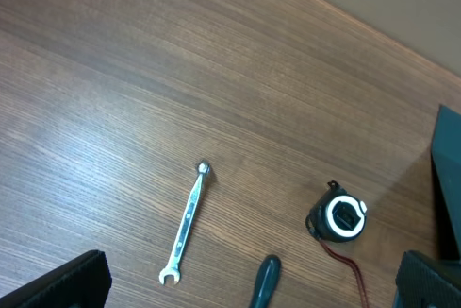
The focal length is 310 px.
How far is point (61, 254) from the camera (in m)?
0.289
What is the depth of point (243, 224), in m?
0.338
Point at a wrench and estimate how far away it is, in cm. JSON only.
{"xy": [171, 270], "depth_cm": 30.4}
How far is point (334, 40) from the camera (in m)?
0.441
